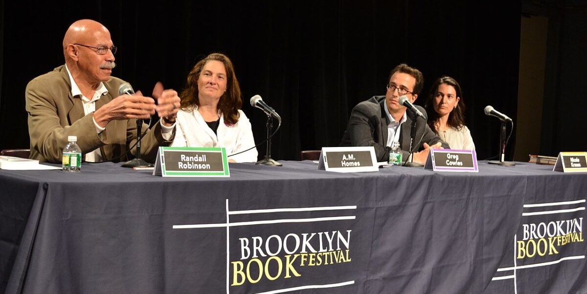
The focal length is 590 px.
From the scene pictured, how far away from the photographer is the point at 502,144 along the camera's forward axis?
3008mm

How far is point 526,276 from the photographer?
2.33m

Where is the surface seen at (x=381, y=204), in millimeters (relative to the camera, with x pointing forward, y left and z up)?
(1977, -296, -191)

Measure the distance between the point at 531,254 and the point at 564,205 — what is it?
0.29 meters

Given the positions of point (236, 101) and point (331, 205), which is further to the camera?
point (236, 101)

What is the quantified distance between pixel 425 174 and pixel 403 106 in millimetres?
1045

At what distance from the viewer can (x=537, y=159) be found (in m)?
3.15

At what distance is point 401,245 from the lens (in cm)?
202

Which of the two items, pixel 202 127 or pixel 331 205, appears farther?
pixel 202 127

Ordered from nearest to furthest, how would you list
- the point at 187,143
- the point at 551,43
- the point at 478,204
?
1. the point at 478,204
2. the point at 187,143
3. the point at 551,43

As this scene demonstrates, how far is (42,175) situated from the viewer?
5.14 feet

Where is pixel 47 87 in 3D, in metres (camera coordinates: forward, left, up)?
(2.22, 0.93, 0.22)

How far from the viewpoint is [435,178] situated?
212 cm

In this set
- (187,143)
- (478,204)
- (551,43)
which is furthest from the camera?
(551,43)

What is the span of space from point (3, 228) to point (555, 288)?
208 cm

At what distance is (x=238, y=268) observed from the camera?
1.68 metres

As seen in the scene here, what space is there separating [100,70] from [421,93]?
343 cm

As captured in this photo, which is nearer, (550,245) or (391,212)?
(391,212)

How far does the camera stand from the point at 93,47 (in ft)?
7.53

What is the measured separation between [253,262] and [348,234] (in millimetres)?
356

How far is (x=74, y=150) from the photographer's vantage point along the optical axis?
1788mm

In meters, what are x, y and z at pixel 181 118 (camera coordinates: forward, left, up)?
(2.91, 0.55, 0.14)

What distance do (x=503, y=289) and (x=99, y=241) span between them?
5.08ft
